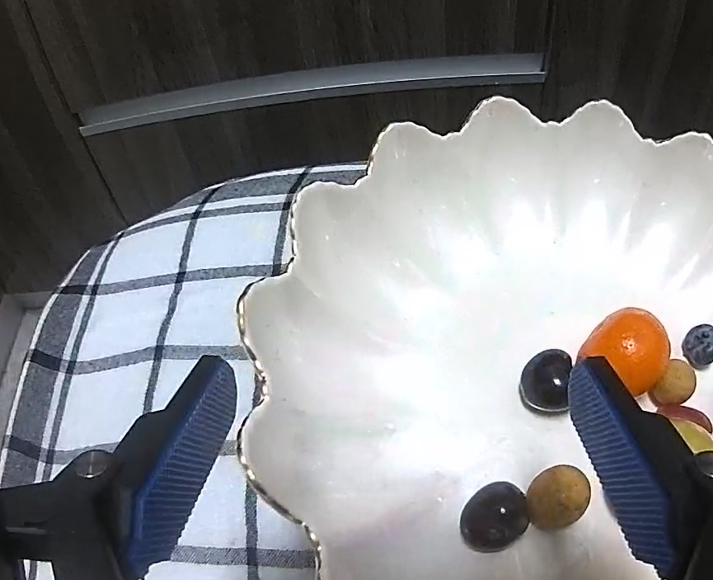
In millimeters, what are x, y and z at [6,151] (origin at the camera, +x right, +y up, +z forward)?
(-503, 175, 574)

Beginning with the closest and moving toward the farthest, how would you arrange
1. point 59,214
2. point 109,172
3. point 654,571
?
point 654,571 → point 109,172 → point 59,214

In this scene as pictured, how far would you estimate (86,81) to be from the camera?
1.659 ft

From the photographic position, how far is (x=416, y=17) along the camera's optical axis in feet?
1.532

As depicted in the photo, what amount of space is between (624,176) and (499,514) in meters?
0.194

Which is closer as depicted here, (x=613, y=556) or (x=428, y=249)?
(x=613, y=556)

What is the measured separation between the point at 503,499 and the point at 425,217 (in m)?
0.148

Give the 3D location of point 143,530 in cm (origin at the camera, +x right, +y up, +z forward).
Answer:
(-3.4, -3.9, 6.9)

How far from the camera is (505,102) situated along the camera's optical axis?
10.02 inches

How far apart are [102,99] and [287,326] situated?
48.8 centimetres

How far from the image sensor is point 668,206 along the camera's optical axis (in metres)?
0.241

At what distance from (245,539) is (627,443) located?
17.7 cm

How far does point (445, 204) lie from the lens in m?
0.264

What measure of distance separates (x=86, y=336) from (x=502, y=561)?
0.250 meters

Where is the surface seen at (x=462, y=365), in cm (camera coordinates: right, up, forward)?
(5.0, -3.7, 23.9)

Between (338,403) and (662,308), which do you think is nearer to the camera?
(338,403)

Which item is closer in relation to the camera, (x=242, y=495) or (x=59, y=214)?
(x=242, y=495)

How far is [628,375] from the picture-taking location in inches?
7.33

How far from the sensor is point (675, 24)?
0.448 m

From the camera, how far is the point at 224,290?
28.4cm

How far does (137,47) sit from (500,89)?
41.9 cm

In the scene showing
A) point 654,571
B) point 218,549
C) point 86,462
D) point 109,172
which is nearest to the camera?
point 86,462

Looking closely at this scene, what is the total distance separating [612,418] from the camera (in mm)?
86
